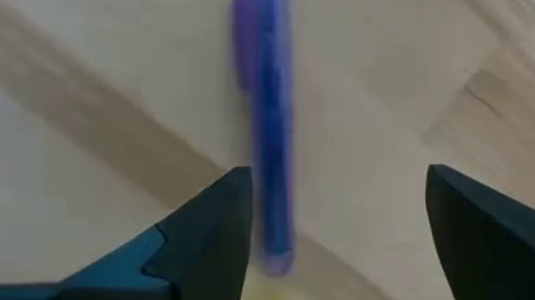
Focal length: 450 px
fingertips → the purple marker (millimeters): 37
